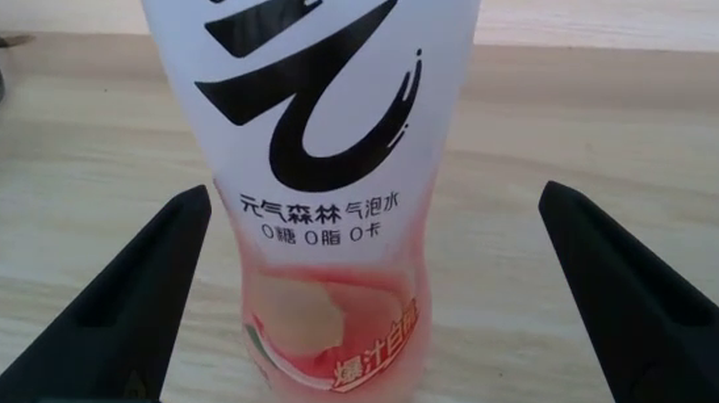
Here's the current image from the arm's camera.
* **farther of the spot at (63, 331) and the spot at (23, 124):** the spot at (23, 124)
* **nearer item, the spot at (16, 5) vs the spot at (53, 344):** the spot at (53, 344)
* **nearer item, the spot at (717, 330) vs the spot at (65, 41):** the spot at (717, 330)
* **depth to the spot at (4, 74):** 39 cm
* **spatial distance the spot at (4, 74) to the spot at (65, 41):** 8 cm
